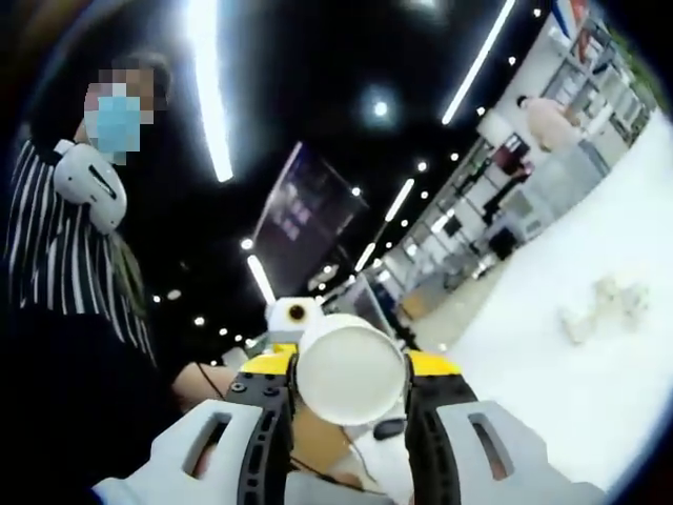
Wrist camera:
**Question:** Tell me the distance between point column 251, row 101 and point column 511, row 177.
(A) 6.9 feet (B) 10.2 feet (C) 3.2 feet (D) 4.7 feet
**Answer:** B

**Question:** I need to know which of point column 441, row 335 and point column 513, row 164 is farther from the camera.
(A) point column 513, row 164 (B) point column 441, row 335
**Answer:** B

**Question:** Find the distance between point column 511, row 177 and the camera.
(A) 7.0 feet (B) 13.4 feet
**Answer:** A

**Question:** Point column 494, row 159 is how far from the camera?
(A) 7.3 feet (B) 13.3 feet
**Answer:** A

